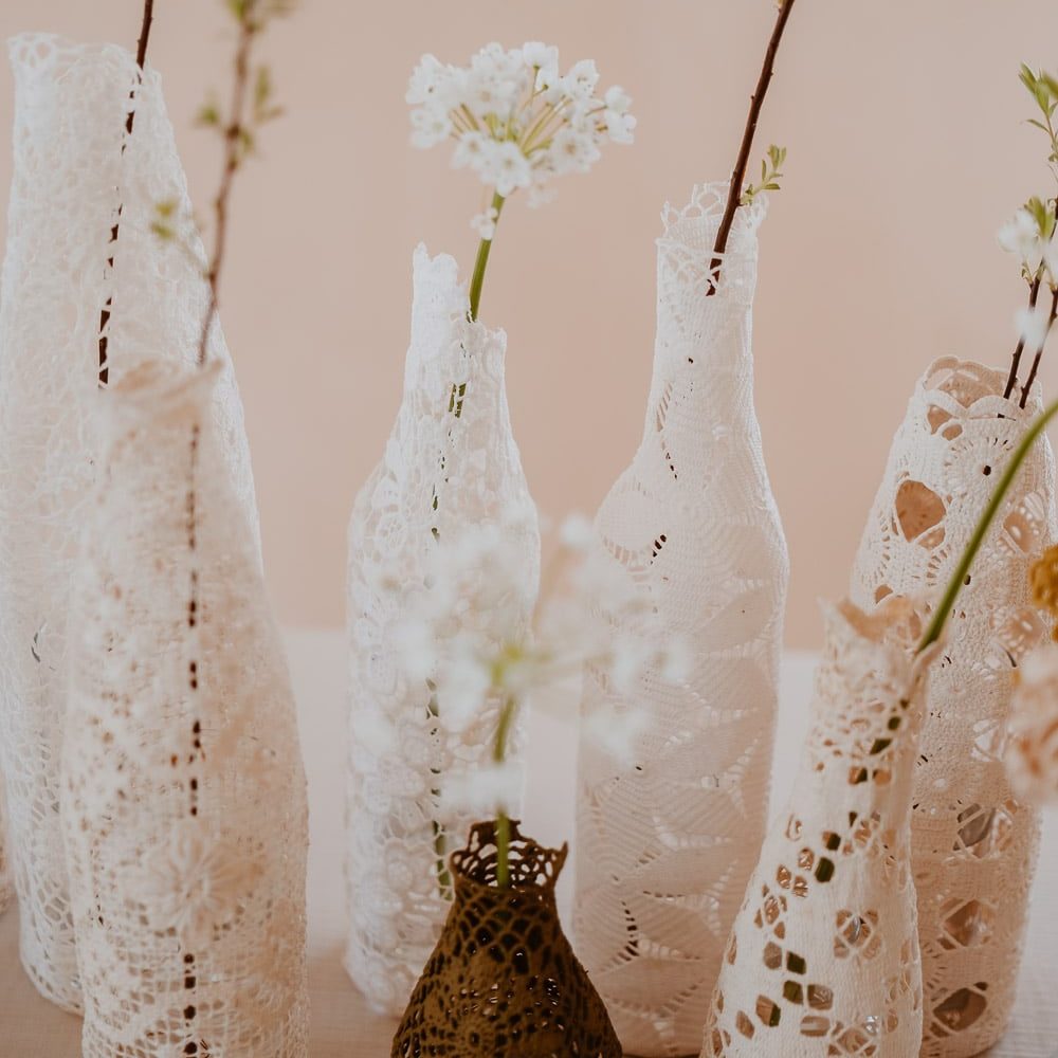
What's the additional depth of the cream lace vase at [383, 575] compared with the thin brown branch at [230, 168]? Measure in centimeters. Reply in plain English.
13.6 cm behind.
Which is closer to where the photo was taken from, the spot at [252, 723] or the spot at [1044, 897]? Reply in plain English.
The nearer one is the spot at [252, 723].
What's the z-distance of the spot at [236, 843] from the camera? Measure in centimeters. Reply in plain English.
It's about 54.6 cm away.
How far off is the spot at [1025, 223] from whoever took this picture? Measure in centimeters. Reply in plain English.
54.4 cm or so.
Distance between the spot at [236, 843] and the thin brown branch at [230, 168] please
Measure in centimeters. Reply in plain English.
approx 18.9 cm
